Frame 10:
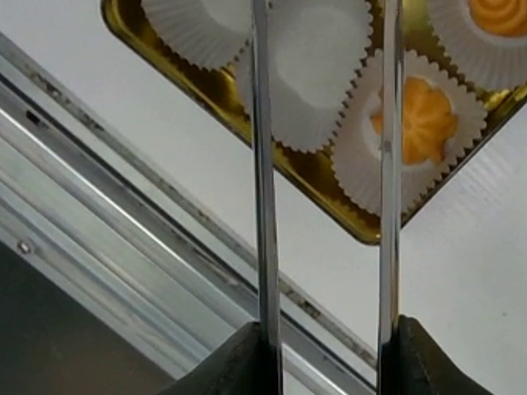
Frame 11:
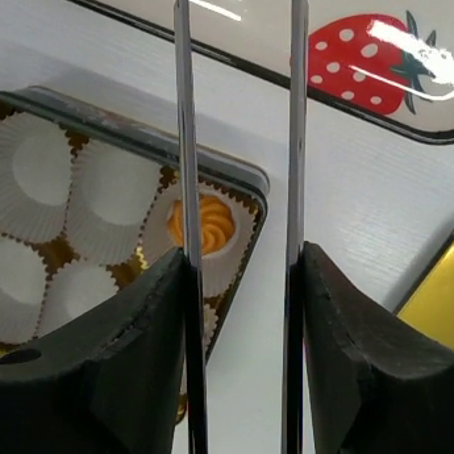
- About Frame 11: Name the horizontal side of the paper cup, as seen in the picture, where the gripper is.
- Right.
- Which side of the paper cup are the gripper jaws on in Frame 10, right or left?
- Left.
